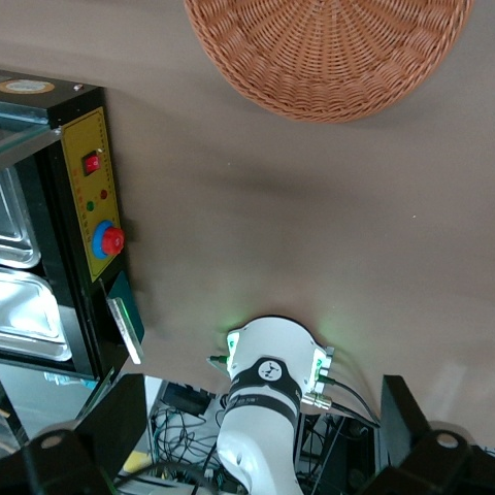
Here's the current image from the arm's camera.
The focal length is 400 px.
Operator: Operator question: is the round reddish-brown basket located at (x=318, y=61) to the gripper's left in this view? Answer yes or no.
Robot: No.
Operator: Where along the depth axis is the round reddish-brown basket, counting from the camera? Measure in mm. A rough figure will do. Reply in plain English.
Robot: Somewhere near 465 mm.
